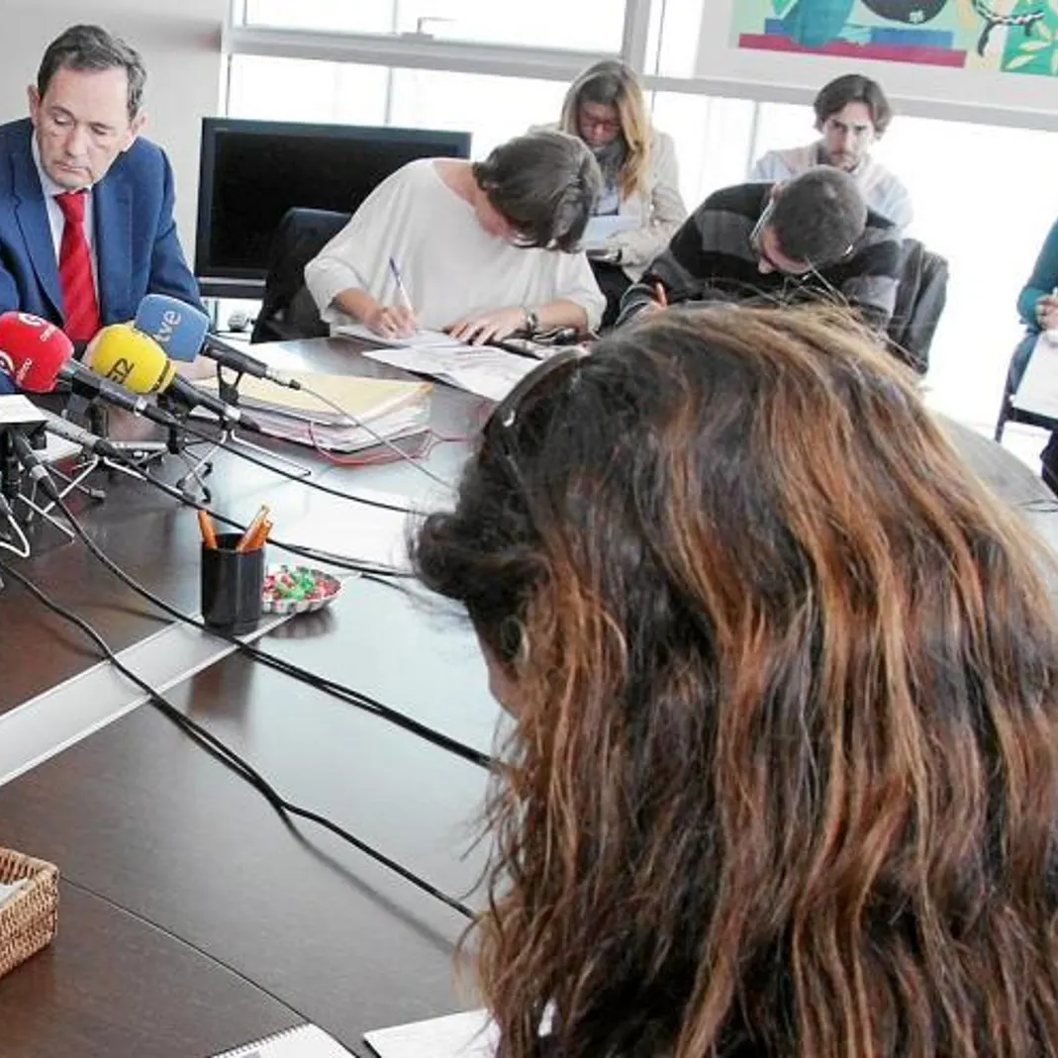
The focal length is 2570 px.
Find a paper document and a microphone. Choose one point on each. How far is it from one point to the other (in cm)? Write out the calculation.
Paper document: pixel (463, 367), depth ≈ 392.9 cm
Microphone: pixel (54, 363), depth ≈ 313.3 cm
Gap across the image ≈ 59.7 cm
Depth gap = 392.9 - 313.3 = 79.6 cm
Straight-line distance = sqrt(gap across the image^2 + depth gap^2) = sqrt(59.7^2 + 79.6^2) = 99.5 cm
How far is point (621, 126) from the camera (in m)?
5.242
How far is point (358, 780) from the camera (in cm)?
241.1
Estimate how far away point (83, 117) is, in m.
3.819
